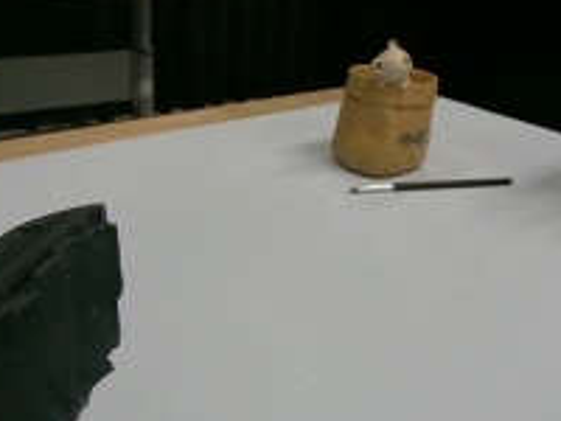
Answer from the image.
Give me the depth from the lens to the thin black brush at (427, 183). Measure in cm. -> 48.0
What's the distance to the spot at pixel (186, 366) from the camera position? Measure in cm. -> 27.2
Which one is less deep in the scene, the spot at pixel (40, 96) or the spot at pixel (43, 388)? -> spot at pixel (43, 388)
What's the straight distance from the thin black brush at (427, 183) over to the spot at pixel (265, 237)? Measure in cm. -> 16.3
